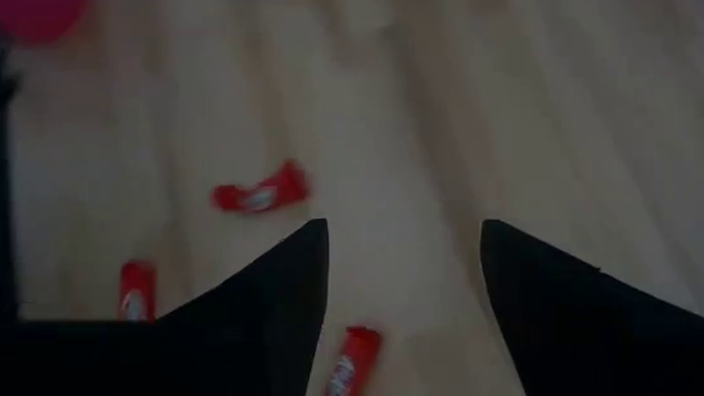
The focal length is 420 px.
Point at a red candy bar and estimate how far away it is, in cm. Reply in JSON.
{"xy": [359, 355], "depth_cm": 31.7}
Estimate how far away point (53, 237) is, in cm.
44.3
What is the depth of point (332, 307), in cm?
34.8
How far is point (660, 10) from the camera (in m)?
0.34
